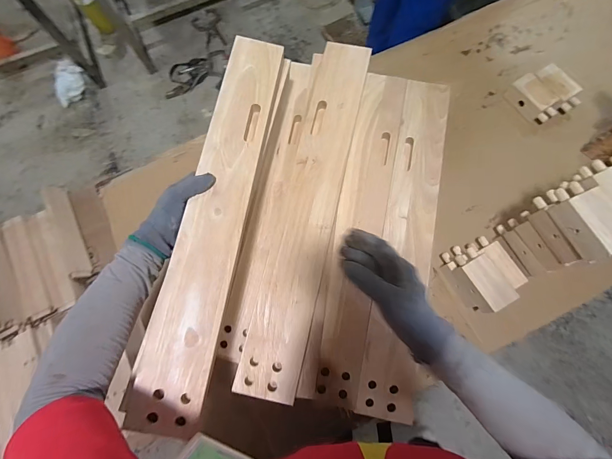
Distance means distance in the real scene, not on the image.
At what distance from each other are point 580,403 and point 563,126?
1.168 metres

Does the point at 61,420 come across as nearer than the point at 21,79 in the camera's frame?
Yes

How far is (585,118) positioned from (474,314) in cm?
47.9

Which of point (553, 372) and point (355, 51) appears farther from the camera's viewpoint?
point (553, 372)

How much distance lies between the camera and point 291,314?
43.3 cm

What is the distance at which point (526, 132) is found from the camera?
684 mm

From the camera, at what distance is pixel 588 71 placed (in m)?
0.703

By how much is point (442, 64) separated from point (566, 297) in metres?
0.542

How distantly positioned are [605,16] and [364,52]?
646 mm

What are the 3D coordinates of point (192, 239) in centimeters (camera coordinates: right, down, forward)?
(-14.9, 1.4, 42.0)

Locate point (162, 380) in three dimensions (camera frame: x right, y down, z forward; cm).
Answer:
(-16.7, 17.6, 37.0)

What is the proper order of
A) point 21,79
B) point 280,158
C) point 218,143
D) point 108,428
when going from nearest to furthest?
point 108,428
point 218,143
point 280,158
point 21,79

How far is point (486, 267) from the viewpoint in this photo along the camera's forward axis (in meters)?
0.515

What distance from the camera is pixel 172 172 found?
0.652 metres

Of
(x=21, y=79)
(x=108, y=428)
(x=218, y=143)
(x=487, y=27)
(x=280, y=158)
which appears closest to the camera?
(x=108, y=428)

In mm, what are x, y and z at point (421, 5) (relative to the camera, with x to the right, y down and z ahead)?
(412, -798, 1137)

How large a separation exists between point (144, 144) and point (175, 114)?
8.42 inches

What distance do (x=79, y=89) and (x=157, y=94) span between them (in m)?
0.467

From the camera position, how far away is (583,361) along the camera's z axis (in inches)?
49.75

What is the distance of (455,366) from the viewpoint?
1.055ft

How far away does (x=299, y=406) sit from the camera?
0.531 metres

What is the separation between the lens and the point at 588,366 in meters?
1.258

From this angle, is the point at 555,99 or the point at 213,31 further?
the point at 213,31
